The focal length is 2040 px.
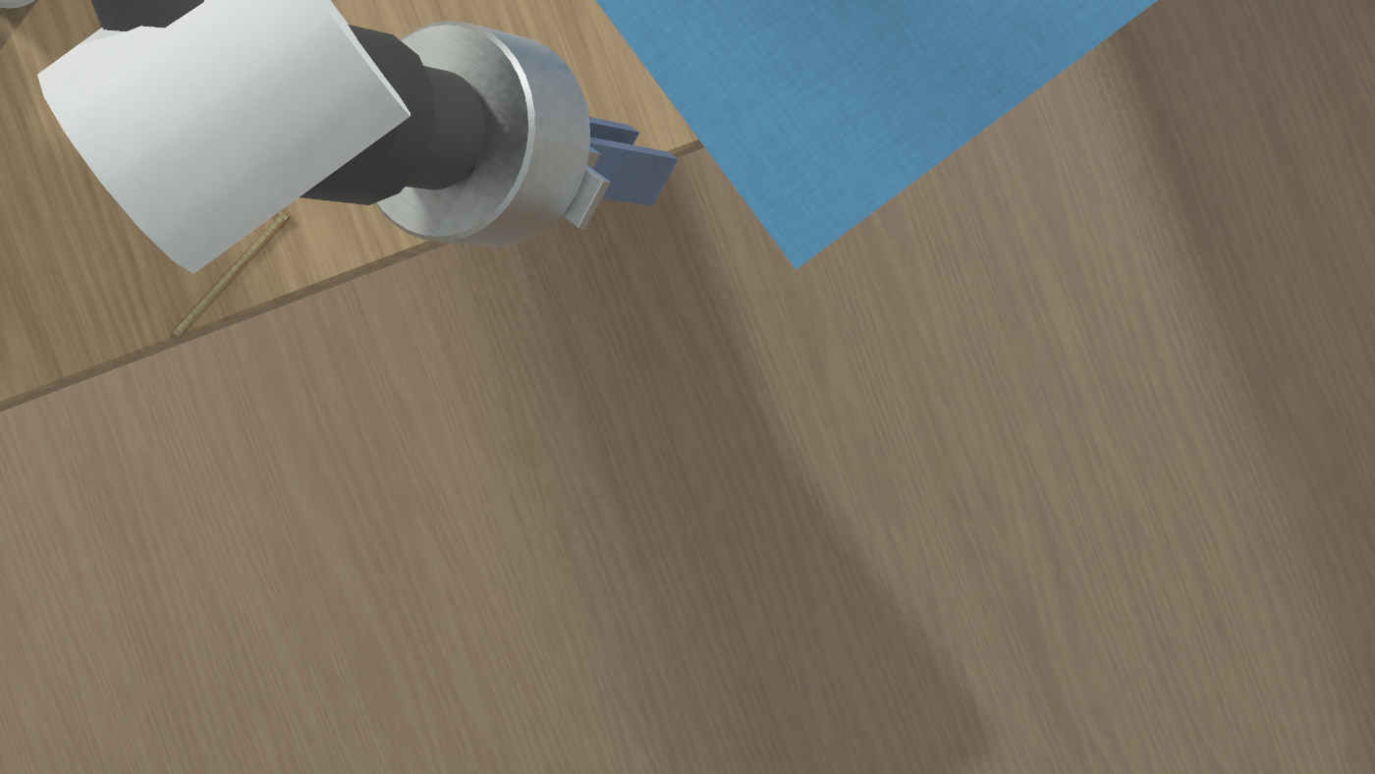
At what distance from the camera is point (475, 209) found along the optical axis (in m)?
0.747

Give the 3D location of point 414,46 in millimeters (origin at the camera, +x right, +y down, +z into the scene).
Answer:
(-101, -127, 760)

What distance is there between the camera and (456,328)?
68.33 inches

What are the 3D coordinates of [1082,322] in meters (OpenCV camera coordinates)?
(0.336, -0.055, 1.735)

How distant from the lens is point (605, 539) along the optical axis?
1.736 metres

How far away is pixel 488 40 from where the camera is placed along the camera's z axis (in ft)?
2.438

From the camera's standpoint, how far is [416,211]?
760 millimetres

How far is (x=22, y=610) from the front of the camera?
1.737 metres

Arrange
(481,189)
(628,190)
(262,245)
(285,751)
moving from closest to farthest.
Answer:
(481,189)
(628,190)
(262,245)
(285,751)

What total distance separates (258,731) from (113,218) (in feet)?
2.728

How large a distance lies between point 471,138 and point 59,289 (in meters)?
0.354

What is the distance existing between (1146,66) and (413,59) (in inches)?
45.41

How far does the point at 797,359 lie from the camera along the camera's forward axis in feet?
5.694

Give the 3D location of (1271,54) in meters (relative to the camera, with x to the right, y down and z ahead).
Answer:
(0.496, -0.283, 1.734)

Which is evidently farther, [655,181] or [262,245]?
[262,245]

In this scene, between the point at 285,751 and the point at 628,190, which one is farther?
the point at 285,751

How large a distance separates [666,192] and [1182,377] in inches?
18.36

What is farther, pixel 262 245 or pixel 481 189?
pixel 262 245

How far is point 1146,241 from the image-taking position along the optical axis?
173.5cm

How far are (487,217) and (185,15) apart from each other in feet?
0.511

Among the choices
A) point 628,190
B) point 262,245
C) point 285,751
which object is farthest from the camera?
point 285,751

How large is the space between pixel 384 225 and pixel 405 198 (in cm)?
24.2

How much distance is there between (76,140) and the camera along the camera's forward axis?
0.616 m
